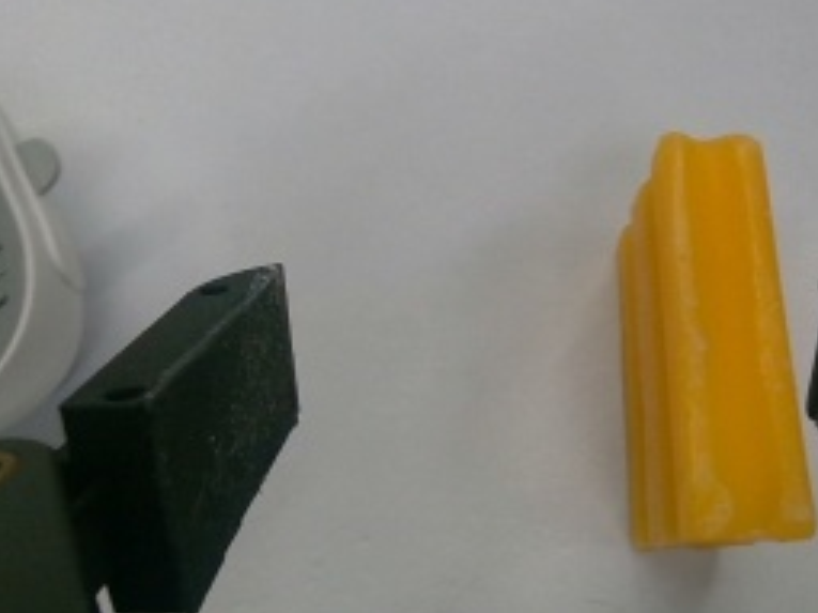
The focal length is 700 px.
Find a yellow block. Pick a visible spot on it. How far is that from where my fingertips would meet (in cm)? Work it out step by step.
Where the fingertips would meet: pixel (541, 294), depth: about 10.8 cm
Yellow block: pixel (710, 361), depth: about 16.6 cm
Forward = object depth - fingertip depth = 16.6 - 10.8 = 5.8 cm
Right of the fingertips: about 4.3 cm
Down from the fingertips: about 1.3 cm
Total distance = sqrt(forward^2 + right^2 + down^2) = sqrt(5.8^2 + 4.3^2 + 1.3^2) = 7.3 cm
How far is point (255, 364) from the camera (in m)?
0.093
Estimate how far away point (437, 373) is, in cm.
23.5
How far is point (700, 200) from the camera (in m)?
0.182
